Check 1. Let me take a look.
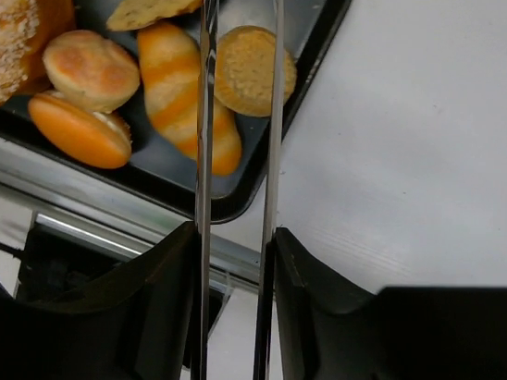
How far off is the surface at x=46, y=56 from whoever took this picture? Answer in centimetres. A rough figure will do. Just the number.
25
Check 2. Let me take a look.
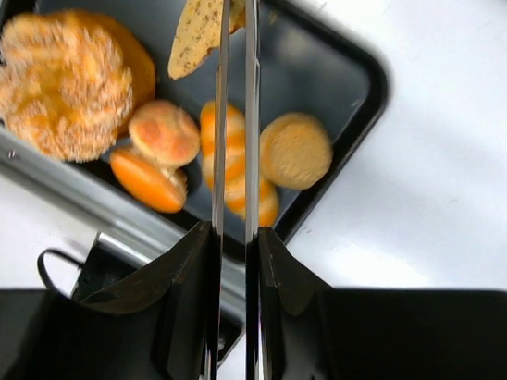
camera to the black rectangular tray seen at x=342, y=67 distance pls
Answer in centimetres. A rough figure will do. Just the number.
32
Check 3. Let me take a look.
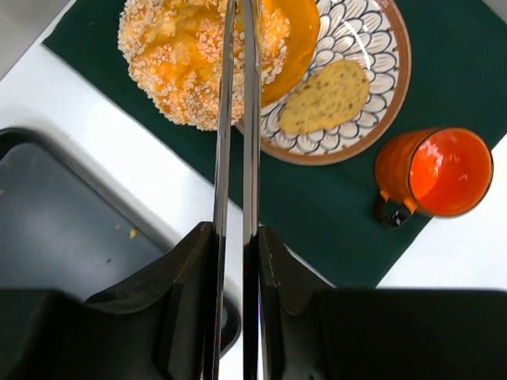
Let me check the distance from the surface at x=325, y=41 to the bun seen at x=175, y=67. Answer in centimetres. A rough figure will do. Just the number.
23
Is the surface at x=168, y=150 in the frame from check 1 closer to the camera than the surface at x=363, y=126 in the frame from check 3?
yes
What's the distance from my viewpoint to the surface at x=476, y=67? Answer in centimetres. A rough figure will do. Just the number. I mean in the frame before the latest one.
31
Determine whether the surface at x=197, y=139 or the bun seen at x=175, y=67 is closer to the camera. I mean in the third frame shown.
bun seen at x=175, y=67
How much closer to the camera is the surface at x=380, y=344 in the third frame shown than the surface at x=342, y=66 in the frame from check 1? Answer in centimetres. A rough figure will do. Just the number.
26
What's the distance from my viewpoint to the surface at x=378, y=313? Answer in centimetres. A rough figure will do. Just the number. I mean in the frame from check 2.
3
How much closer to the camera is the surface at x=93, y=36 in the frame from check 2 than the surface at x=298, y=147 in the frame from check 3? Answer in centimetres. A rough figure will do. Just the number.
12
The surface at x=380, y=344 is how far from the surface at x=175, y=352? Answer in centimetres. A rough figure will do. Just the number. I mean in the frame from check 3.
6
